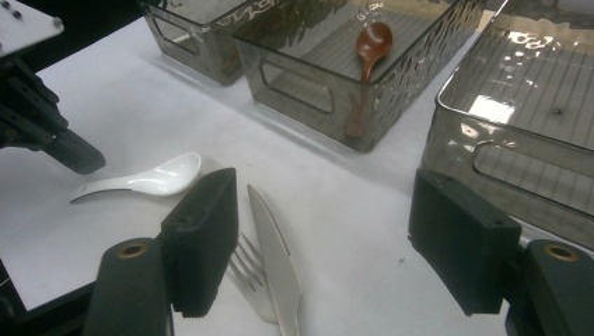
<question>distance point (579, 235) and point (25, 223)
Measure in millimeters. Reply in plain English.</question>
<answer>The vector from point (579, 235) to point (25, 223) has a length of 434 mm.</answer>
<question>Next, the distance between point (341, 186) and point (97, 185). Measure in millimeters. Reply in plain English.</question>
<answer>Measured point to point, point (341, 186) and point (97, 185) are 228 mm apart.</answer>
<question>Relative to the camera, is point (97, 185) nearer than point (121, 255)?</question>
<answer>Nope.</answer>
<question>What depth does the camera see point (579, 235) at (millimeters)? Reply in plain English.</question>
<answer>Point (579, 235) lies at roughly 193 mm from the camera.</answer>
